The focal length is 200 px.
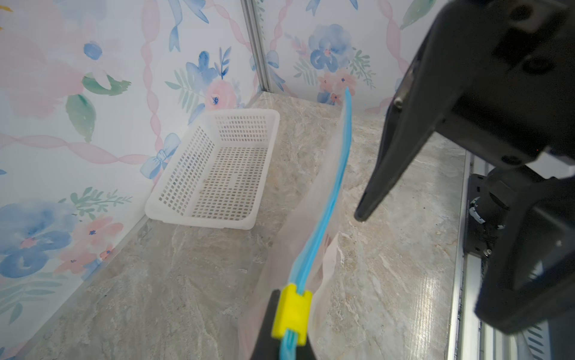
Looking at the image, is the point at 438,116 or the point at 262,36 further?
the point at 262,36

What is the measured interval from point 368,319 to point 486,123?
1.231ft

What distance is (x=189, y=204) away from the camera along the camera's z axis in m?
0.540

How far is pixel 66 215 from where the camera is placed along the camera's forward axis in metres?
0.434

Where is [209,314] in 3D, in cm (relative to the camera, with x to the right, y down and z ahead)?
(-14.9, 24.7, 40.5)

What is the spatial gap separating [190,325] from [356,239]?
381mm

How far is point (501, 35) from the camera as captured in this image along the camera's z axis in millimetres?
62

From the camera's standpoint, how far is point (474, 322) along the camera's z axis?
13.60 inches

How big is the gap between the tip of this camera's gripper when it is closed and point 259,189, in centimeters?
33.8

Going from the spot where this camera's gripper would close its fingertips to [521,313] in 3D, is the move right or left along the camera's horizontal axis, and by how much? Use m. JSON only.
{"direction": "right", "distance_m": 0.079}

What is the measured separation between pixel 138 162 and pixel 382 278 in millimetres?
636

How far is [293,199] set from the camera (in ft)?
1.726

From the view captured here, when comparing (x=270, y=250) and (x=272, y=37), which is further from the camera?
(x=272, y=37)

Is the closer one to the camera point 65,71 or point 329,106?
point 65,71

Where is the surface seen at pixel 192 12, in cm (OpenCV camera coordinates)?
(-24.2, -42.4, 53.7)

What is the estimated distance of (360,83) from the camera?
2.216 ft

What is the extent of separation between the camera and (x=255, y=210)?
40.3 centimetres

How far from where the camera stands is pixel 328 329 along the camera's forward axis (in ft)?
1.202

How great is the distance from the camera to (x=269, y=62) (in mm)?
782

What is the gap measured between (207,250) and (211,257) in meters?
0.022

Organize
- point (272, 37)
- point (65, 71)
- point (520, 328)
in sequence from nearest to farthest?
point (520, 328) < point (65, 71) < point (272, 37)

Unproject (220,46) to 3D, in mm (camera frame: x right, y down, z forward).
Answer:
(-199, -403, 637)

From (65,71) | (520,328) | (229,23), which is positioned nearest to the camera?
(520,328)

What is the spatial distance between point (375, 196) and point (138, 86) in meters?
0.594

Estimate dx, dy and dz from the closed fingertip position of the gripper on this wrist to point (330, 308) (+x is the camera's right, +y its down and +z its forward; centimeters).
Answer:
(8.9, 17.4, 29.0)

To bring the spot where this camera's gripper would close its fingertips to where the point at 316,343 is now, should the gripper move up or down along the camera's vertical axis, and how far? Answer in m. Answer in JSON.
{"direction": "down", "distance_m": 0.216}

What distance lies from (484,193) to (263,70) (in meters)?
0.771
